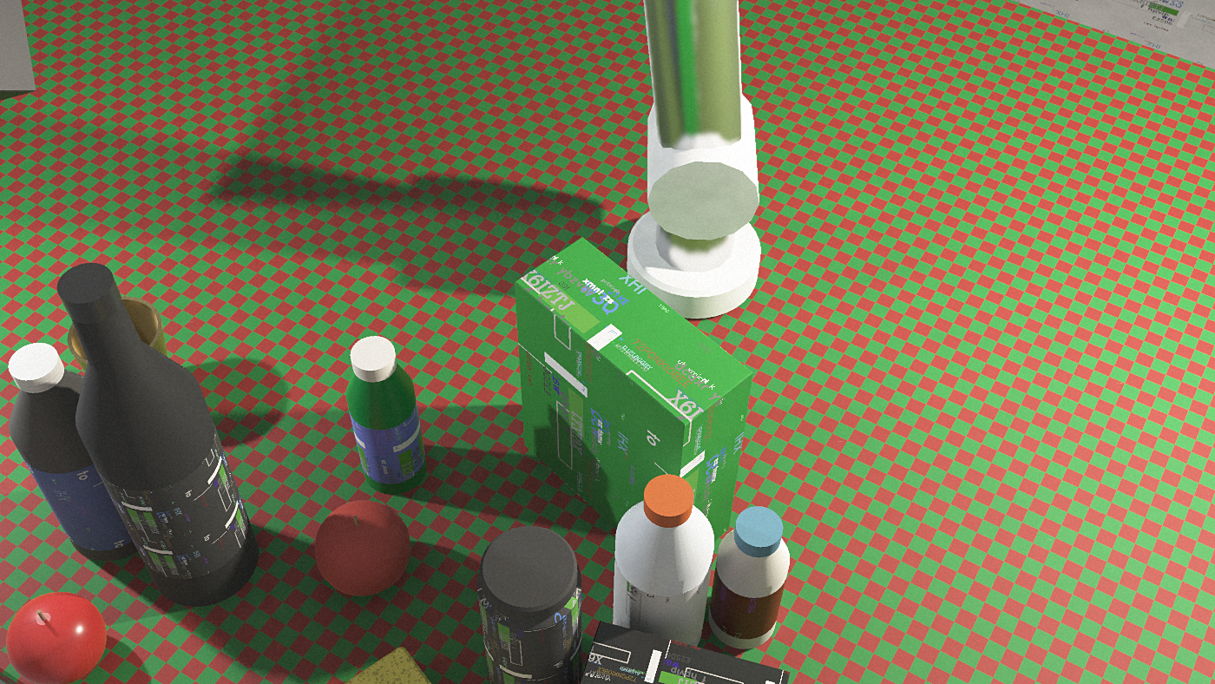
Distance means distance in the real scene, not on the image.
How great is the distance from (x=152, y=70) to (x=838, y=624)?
2.774 ft

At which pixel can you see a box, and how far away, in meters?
(625, 388), 0.855 meters

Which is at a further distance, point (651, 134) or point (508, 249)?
point (508, 249)

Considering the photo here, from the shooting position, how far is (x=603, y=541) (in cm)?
98.9

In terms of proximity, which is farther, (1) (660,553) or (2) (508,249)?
(2) (508,249)

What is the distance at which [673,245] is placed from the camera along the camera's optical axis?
1094 mm

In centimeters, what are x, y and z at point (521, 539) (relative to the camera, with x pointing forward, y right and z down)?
(82.6, -5.3, 12.1)

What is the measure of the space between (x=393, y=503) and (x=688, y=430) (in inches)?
11.12

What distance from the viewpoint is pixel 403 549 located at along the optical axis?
93.5cm

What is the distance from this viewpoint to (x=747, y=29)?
136.6 cm

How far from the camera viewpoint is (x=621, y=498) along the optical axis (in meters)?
0.955

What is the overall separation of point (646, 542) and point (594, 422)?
11.8 centimetres

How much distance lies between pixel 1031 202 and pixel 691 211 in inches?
14.38

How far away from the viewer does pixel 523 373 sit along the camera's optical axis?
96.6 cm

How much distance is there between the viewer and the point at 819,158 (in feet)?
4.093

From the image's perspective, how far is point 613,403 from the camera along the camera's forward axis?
88.0cm

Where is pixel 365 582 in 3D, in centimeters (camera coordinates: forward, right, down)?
(92.2, -16.5, 16.4)

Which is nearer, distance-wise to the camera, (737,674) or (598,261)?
(737,674)
